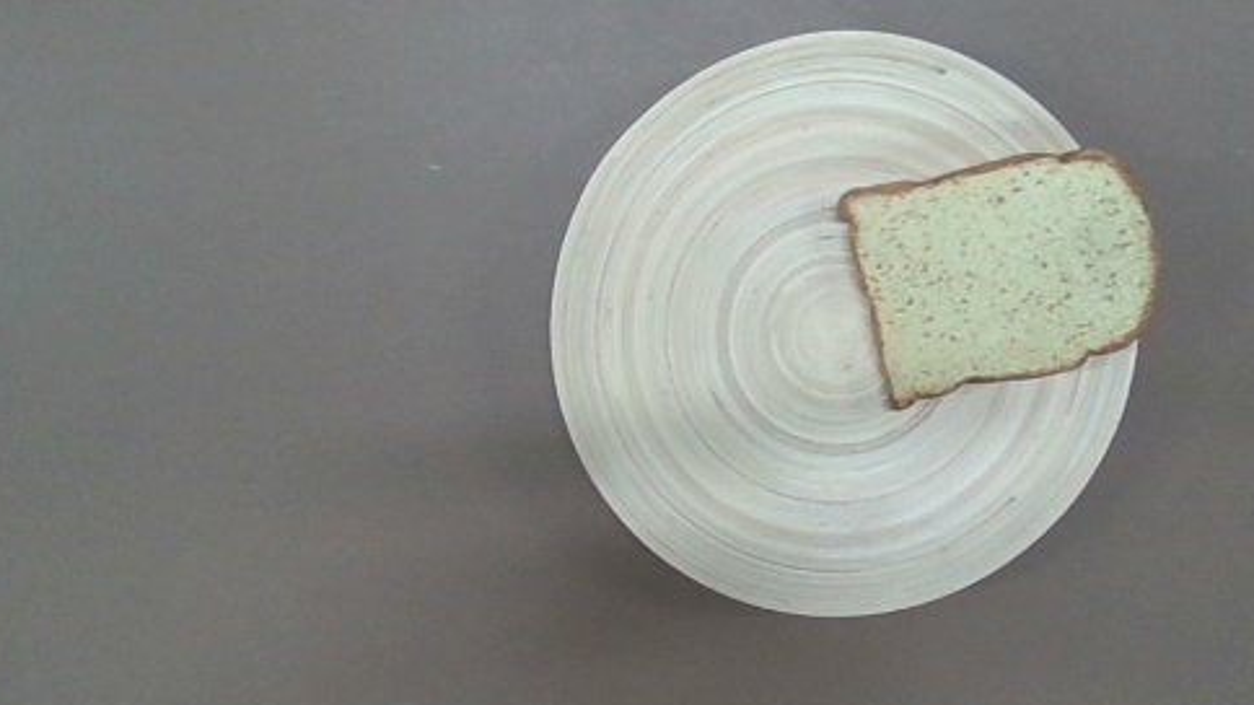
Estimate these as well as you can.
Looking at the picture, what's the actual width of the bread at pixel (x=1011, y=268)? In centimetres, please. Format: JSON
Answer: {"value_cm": 14}
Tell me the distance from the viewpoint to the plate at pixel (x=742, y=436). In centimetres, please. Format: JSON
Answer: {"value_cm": 54}
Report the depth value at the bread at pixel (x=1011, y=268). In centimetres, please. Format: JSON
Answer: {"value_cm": 49}
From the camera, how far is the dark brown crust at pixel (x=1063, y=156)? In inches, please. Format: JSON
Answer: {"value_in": 19}
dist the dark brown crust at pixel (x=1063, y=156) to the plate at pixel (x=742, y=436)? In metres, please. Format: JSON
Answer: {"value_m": 0.21}
